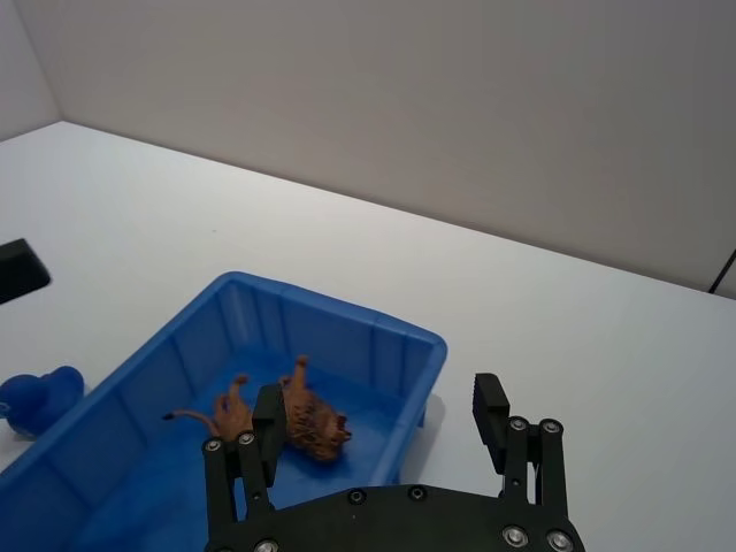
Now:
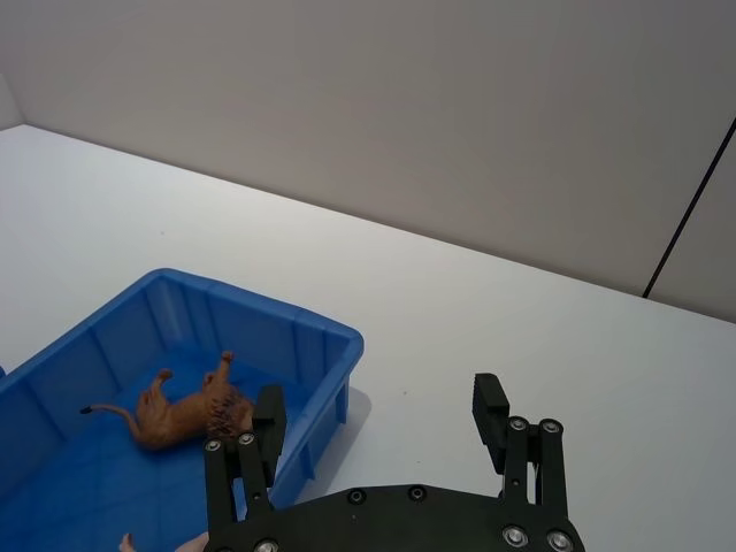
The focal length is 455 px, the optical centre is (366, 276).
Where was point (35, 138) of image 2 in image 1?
[77, 136]
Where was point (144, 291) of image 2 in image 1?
[217, 295]
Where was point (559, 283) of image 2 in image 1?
[623, 279]
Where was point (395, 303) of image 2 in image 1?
[456, 301]
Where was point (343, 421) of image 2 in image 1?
[421, 425]
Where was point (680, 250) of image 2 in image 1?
out of view
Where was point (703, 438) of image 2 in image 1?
out of view
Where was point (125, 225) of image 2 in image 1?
[177, 224]
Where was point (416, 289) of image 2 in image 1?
[477, 287]
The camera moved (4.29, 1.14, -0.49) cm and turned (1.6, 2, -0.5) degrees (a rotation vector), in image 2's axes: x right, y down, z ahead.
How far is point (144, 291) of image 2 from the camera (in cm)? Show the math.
Match in image 1: (217, 295)
Lens distortion: small
With the camera's turn undone = (217, 295) rotated by (-1.6, -2, 0.5) degrees = (199, 307)
Parallax in x = 199 - 144 = 55 px
Pixels from centre = 199 - 366 = -167 px
Depth = (focal length * move right - pixels from centre * move ahead) / parallax = (455 * 4.29 - (-167) * (-0.49)) / 55 = (1951.95 - 81.83) / 55 = 1870.12 / 55 = 34.0 cm
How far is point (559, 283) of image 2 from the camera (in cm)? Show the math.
Match in image 1: (623, 279)
Lens distortion: small
With the camera's turn undone = (623, 279) rotated by (-1.6, -2, 0.5) degrees = (603, 294)
Parallax in x = 603 - 559 = 44 px
Pixels from centre = 603 - 366 = 237 px
Depth = (focal length * move right - pixels from centre * move ahead) / parallax = (455 * 4.29 - 237 * (-0.49)) / 44 = (1951.95 - (-116.13)) / 44 = 2068.08 / 44 = 47.0 cm
